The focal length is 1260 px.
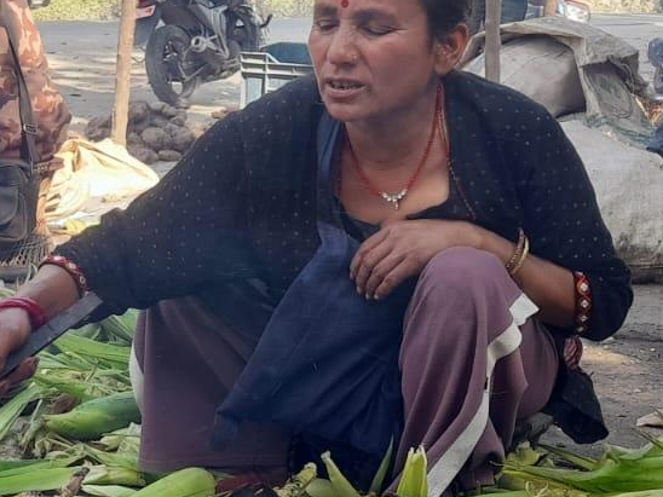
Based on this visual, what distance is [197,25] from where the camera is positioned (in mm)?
11450

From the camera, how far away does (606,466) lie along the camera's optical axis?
2.86m

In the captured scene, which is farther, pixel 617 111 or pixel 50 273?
pixel 617 111

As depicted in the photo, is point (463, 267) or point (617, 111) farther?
point (617, 111)

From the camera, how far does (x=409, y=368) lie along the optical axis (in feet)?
8.58

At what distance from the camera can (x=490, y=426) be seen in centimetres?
272

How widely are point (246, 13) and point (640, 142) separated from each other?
6137 millimetres

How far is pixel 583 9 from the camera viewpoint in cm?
1900

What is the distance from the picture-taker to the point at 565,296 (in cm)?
278

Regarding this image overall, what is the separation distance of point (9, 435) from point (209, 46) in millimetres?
8484

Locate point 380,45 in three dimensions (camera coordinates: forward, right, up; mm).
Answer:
(2612, 94, 409)

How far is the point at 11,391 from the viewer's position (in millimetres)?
3371

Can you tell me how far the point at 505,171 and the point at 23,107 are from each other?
3447 mm

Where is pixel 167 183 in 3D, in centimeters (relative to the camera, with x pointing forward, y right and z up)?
(286, -37, 15)

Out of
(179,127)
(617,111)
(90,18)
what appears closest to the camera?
(617,111)

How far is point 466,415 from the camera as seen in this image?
2.58m

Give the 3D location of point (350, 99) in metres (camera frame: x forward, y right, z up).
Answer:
(2.64, 0.03, 0.30)

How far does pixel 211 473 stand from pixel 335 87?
907 mm

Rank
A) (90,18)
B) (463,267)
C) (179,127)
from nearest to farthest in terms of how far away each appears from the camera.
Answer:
(463,267) < (179,127) < (90,18)

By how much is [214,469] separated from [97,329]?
45.1 inches

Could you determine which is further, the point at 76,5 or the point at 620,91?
the point at 76,5

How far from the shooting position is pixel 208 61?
11.4 metres

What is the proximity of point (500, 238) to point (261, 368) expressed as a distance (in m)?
0.57
